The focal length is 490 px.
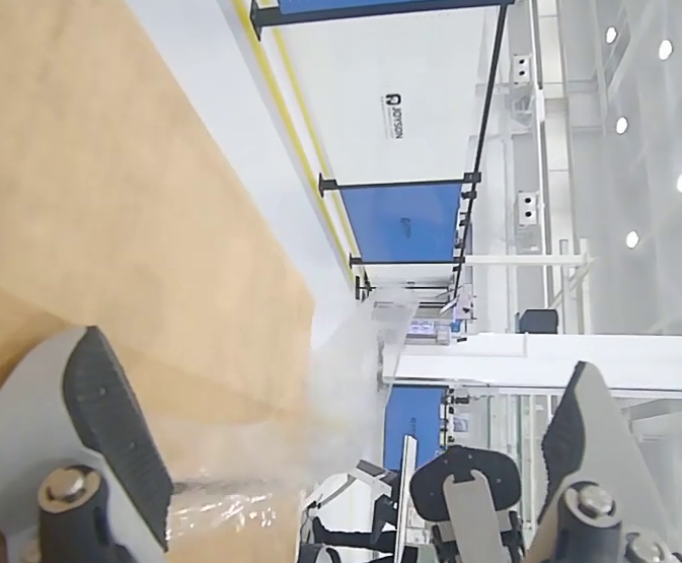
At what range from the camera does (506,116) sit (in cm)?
850.9

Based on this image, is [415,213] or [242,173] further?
[415,213]

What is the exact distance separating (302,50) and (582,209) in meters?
7.365

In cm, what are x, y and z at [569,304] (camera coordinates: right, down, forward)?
(386.1, 39.6, 819.0)

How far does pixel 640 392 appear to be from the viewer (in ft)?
20.180

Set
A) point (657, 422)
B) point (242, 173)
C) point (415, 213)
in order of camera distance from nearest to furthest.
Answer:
point (242, 173), point (415, 213), point (657, 422)

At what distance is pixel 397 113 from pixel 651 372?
5374 millimetres

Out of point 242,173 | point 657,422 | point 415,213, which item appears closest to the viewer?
point 242,173

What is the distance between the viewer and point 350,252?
4.770m

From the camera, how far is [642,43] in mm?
8476

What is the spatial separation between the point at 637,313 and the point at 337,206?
6.481 m

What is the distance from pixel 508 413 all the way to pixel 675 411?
2.582 m

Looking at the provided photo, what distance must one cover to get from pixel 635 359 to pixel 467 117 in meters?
4.985

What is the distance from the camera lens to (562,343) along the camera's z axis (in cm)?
642.5

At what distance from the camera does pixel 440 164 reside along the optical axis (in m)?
3.324

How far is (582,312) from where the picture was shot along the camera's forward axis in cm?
800.7

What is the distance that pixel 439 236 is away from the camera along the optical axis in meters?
4.261

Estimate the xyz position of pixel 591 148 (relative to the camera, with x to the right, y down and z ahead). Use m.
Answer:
(4.352, -2.301, 8.707)

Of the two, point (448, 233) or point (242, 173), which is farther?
point (448, 233)

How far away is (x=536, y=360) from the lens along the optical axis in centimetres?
643.1

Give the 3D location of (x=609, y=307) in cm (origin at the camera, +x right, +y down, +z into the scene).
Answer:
(449.9, 43.8, 807.0)

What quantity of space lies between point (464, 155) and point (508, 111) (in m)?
6.043

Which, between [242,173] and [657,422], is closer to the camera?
[242,173]
